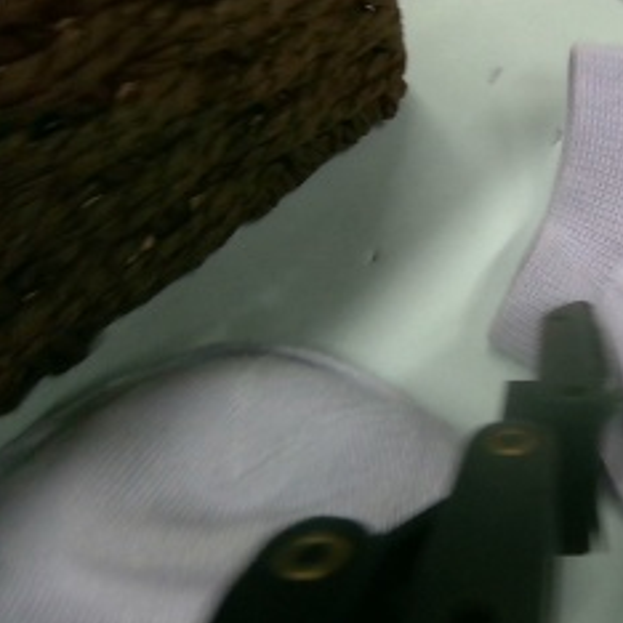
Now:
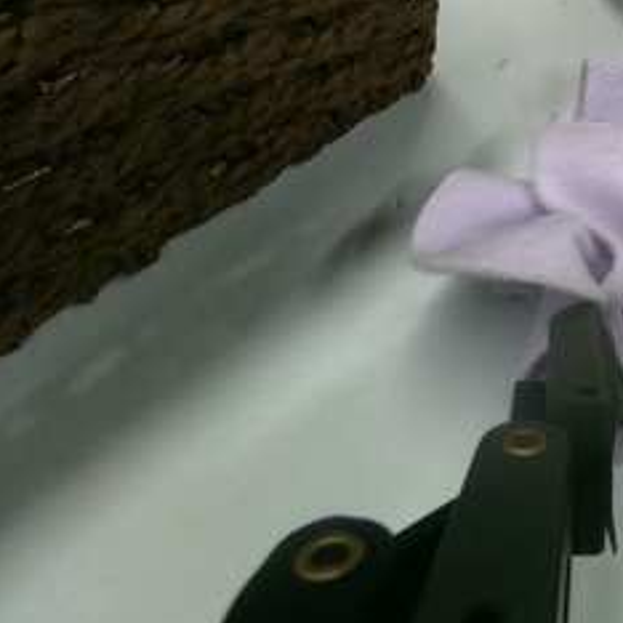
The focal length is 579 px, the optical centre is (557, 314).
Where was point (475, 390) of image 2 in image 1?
hidden
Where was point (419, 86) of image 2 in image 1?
[392, 113]
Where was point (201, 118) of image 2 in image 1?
[102, 192]
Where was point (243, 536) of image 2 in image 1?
out of view
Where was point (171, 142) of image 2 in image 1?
[68, 225]
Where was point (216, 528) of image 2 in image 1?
out of view
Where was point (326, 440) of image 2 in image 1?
hidden
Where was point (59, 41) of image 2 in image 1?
out of view
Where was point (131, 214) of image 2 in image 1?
[29, 317]
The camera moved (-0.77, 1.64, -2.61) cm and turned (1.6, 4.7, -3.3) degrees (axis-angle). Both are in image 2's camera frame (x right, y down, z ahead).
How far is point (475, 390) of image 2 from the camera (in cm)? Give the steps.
Same point in image 1: hidden, so can't triangulate
Depth by eye: about 12.9 cm
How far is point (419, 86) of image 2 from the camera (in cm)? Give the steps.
Same point in image 1: (392, 113)
Lens distortion: small
With the camera's turn undone = (392, 113) rotated by (-1.6, -4.7, 3.3) degrees = (353, 115)
Disparity in x = 353 - 419 = -66 px
Pixels from centre = 353 - 557 = -204 px
Depth = (focal length * move right - pixels from centre * move ahead) / disparity = (579 * (-0.77) - (-204) * (-2.61)) / (-66) = (-445.83 - 532.44) / (-66) = -978.27 / (-66) = 14.8 cm
